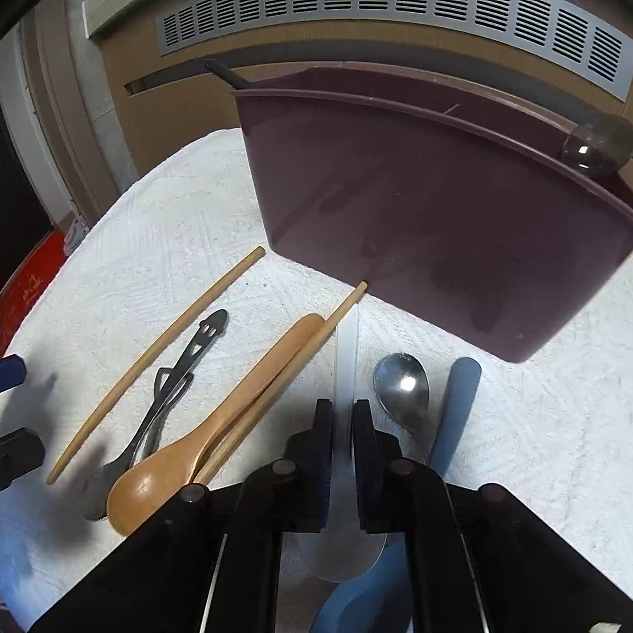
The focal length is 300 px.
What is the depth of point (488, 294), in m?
0.119
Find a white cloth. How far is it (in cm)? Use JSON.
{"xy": [576, 427], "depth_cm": 12.1}
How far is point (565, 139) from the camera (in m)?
0.097
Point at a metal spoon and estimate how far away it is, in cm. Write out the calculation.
Position in the image: (400, 379)
Edges: (390, 354), (420, 437)
Size in pixels = √((420 - 390)² + (437 - 354)²) = 88 px
Physical size ≈ 4.1 cm
Distance = focal length × physical size / size in pixels = 300 × 4.1 / 88 = 14.0 cm
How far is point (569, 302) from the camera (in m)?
0.096
